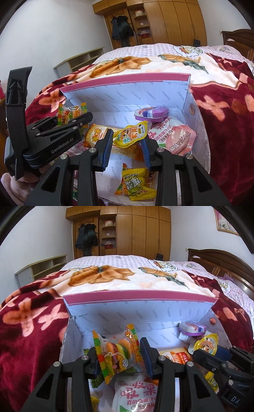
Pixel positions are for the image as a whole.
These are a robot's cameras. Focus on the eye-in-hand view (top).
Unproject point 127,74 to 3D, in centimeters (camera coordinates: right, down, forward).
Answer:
(0.0, -4.9, 14.5)

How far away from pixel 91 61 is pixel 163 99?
1871mm

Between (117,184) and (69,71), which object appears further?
(69,71)

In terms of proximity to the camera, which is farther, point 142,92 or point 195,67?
point 195,67

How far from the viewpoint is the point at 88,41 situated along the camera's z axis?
1.892 m

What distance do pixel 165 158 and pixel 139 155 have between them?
0.073 meters

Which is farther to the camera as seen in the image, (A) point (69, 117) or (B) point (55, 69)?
(B) point (55, 69)

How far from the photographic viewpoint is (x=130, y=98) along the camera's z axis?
18.4cm

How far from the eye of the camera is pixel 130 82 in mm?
154

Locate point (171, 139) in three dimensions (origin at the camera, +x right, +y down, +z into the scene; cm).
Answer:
(5.7, 4.3, 11.2)

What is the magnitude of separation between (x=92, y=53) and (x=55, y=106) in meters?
1.768

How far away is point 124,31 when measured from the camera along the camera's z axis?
2.348 metres

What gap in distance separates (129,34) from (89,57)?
1825 mm

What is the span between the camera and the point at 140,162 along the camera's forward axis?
13.0 centimetres

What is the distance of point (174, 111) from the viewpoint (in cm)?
17.9

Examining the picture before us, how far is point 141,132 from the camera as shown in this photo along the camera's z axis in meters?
0.102

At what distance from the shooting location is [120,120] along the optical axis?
200 millimetres
